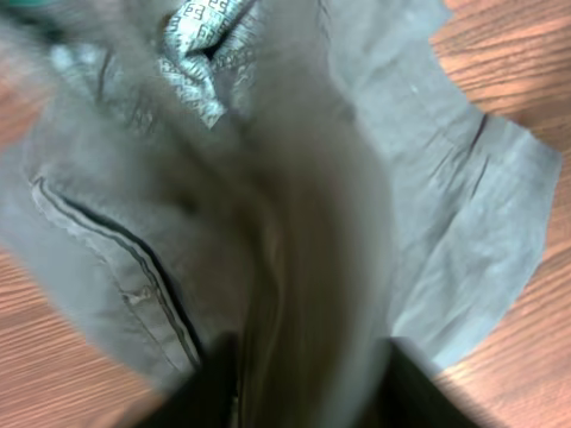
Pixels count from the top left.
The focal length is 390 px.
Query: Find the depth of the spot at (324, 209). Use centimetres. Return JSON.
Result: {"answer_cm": 25.1}
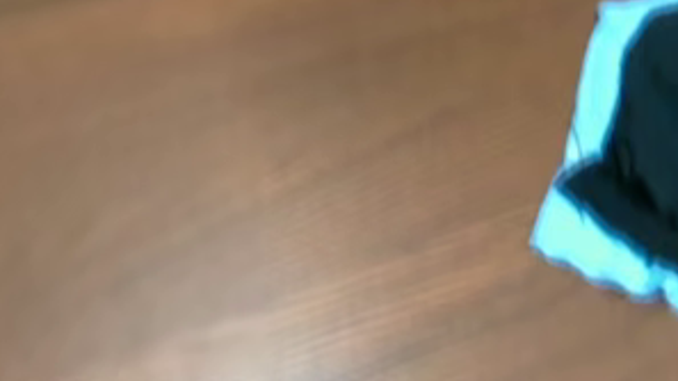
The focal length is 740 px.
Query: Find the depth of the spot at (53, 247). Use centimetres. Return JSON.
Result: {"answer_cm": 56.5}
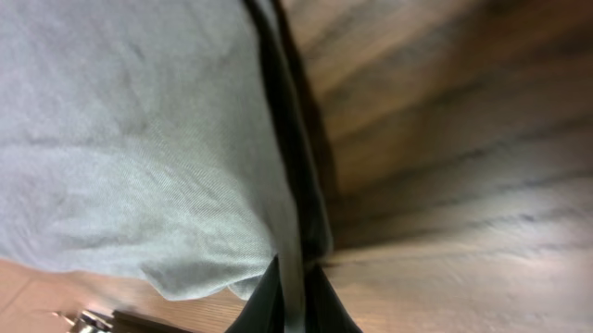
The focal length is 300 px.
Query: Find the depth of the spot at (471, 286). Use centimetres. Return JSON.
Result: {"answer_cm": 7.5}
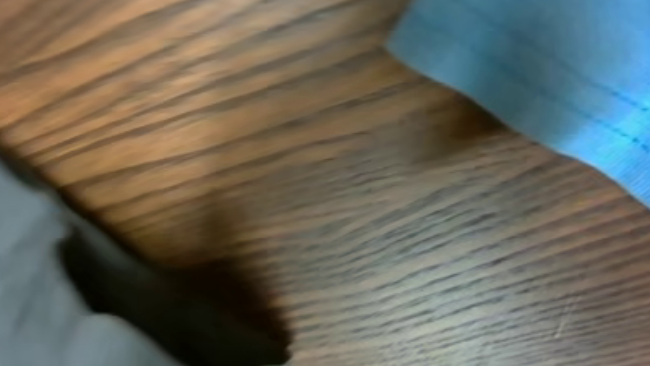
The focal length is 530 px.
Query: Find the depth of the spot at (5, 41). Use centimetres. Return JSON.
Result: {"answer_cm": 13.5}
